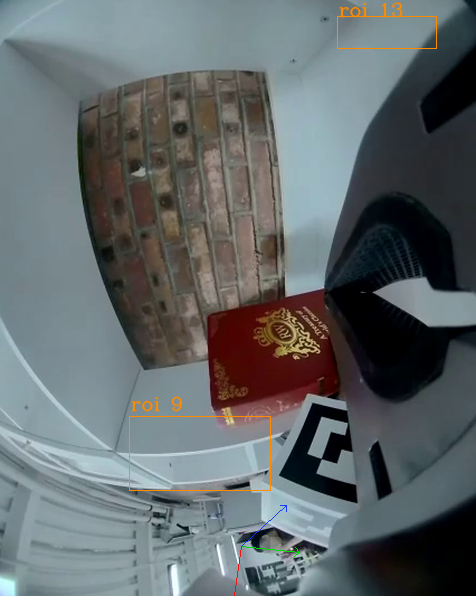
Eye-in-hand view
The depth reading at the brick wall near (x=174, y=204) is 354 mm.
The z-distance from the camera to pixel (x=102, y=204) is 316 mm.
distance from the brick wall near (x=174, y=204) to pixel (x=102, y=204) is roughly 187 mm
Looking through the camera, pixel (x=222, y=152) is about 323 mm away.
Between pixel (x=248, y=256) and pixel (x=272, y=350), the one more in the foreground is pixel (x=272, y=350).
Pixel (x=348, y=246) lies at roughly 72 mm from the camera.
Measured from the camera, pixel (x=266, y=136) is 319 mm away.
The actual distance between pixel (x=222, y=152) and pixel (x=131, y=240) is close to 307 mm.
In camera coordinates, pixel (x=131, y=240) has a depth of 367 mm.
